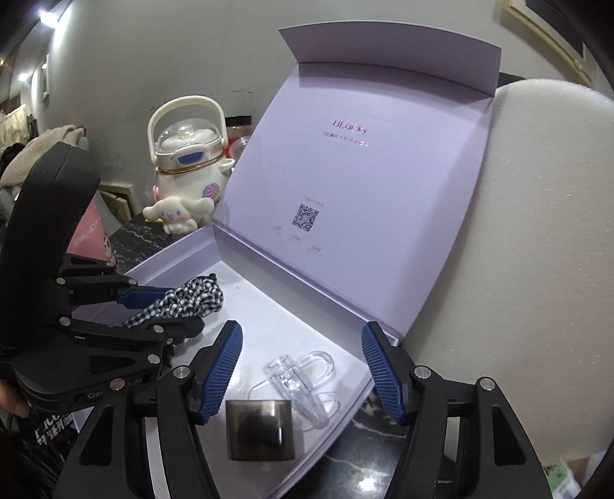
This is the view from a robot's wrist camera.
If I drew a straight line from the grey cube at (261, 425) to the spot at pixel (396, 225), how long would it be?
A. 163mm
B. 329mm
=> A. 163mm
If I drew a straight line from the spot at pixel (169, 255) to the spot at pixel (329, 134), how long would it be?
A. 51mm
B. 198mm
C. 100mm
D. 26mm
=> B. 198mm
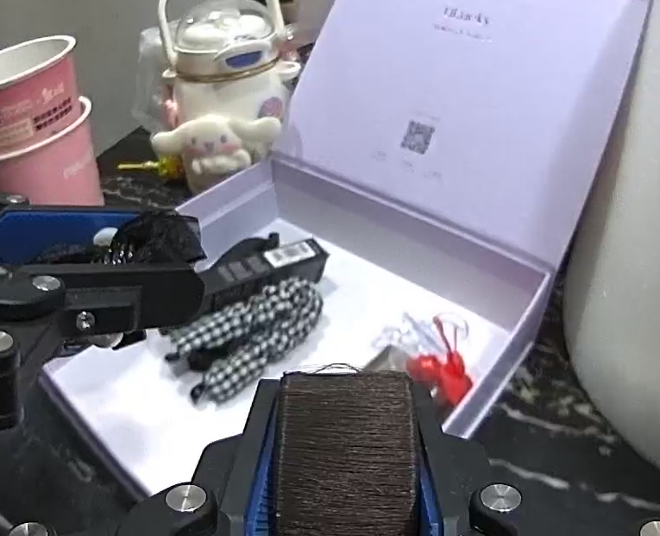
If I drew a straight line from the brown wrapped block at (343, 474) to the tabletop at (570, 461), how long would it be?
A. 215mm
B. 367mm
=> A. 215mm
If I drew a straight line from the spot at pixel (546, 98) to the spot at pixel (472, 321), how long would it be?
A. 145mm
B. 78mm
=> A. 145mm
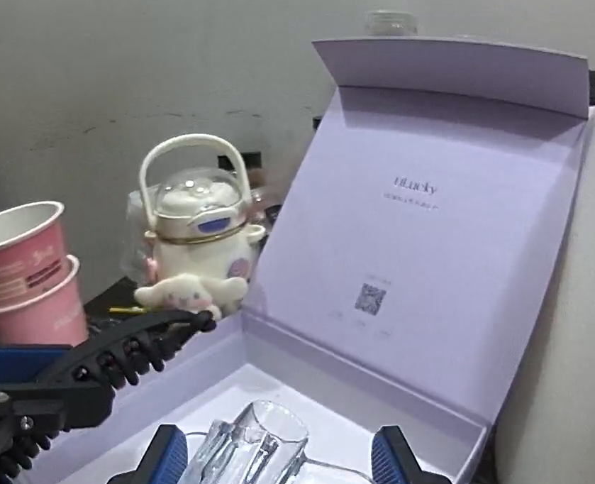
If I drew a straight line from the open lilac gift box at (445, 460) to the spot at pixel (305, 392), how long would it be?
A. 76mm
B. 126mm
=> B. 126mm
If I drew a straight line from the spot at pixel (15, 145) to the spot at pixel (513, 427), how long would it be?
A. 1024mm
B. 1622mm
C. 2569mm
=> A. 1024mm
